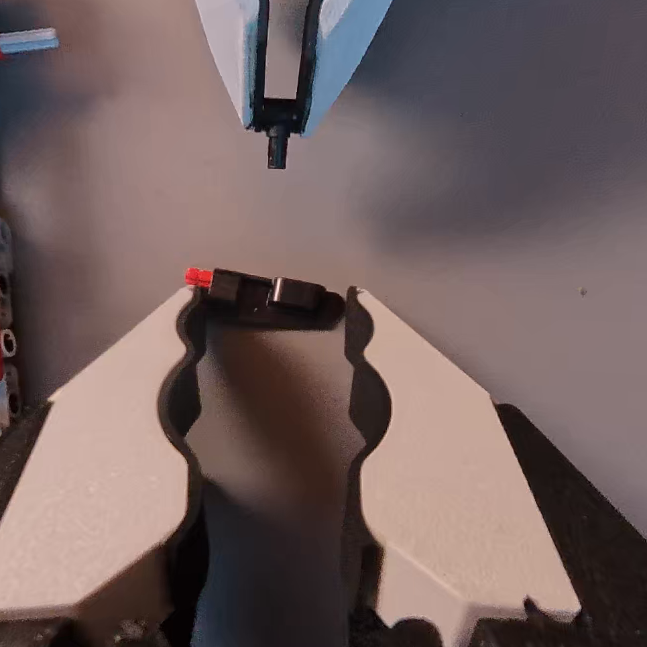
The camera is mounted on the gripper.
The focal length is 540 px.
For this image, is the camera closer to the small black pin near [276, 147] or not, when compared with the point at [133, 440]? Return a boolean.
false
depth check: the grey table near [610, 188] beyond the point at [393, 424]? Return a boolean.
true
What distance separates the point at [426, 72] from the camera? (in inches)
about 6.8 in
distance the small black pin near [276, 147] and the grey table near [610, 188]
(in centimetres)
about 10.6 cm
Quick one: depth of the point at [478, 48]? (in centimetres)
about 17.6 cm
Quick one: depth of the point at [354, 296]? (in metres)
about 0.129 m
